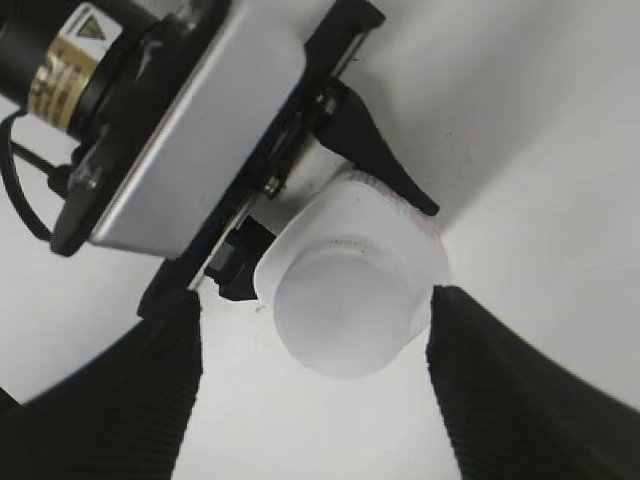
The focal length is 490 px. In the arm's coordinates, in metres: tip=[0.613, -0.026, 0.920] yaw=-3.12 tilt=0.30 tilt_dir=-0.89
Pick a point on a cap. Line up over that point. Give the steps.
Cap: at (345, 315)
Where the gripper would land: (325, 305)
Gap right in the picture ≈ 0.005 m
Gap up in the picture ≈ -0.003 m
Picture right, in the arm's axes = (cos(yaw), sin(yaw)) = (cos(-3.12), sin(-3.12)) = (-1.000, -0.022)
Picture up, in the arm's axes = (-sin(yaw), cos(yaw)) = (0.022, -1.000)
Move = gap right × picture right + gap up × picture up = 0.005 × (-1.000, -0.022) + (-0.003) × (0.022, -1.000) = (-0.005, 0.003) m
New position = tip + move = (0.613, -0.026) + (-0.005, 0.003) = (0.608, -0.023) m
Length of the move = √((-0.005)² + 0.003²) = 0.006 m
Lined up before the move (within 0.02 m)? 0.006 < 0.02, so yes
